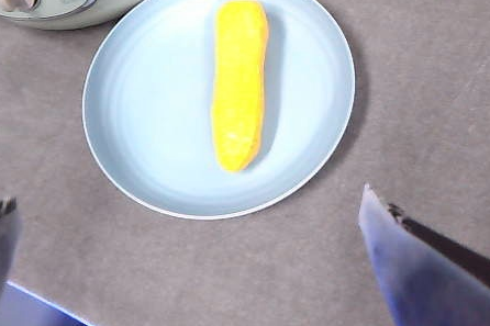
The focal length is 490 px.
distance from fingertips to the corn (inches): 8
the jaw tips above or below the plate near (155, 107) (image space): below
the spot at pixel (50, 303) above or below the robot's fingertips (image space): below
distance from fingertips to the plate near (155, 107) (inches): 10
